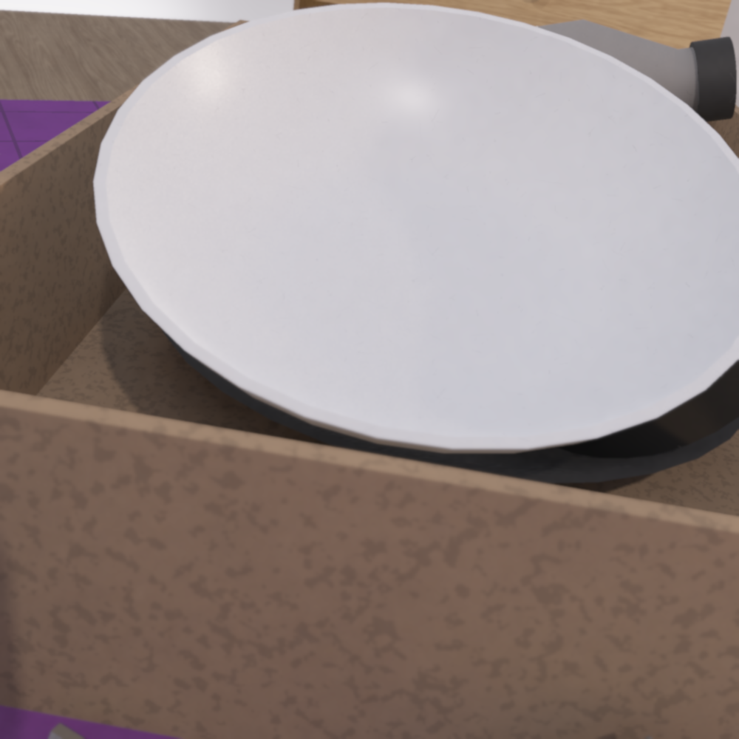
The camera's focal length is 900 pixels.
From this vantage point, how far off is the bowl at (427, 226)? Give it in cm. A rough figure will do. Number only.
28
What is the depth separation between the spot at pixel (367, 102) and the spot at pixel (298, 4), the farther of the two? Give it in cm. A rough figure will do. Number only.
122
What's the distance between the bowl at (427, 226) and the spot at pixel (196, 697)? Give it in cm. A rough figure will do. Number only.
16
